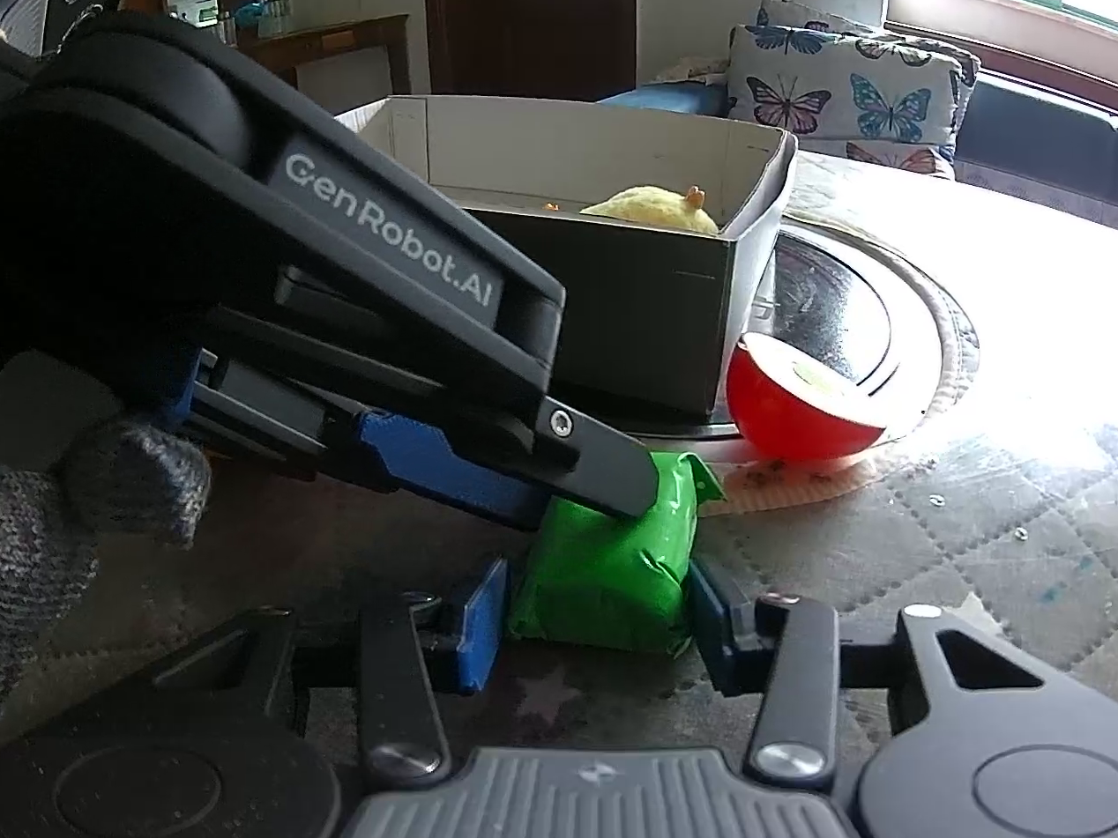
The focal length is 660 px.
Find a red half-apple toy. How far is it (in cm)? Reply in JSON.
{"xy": [790, 406], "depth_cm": 19.8}
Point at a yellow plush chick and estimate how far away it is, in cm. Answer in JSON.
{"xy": [643, 203], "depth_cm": 25.8}
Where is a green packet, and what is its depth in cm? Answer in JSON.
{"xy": [604, 581], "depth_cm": 12.6}
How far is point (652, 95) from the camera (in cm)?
142.1
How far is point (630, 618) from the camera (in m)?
0.127
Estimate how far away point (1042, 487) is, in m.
0.199
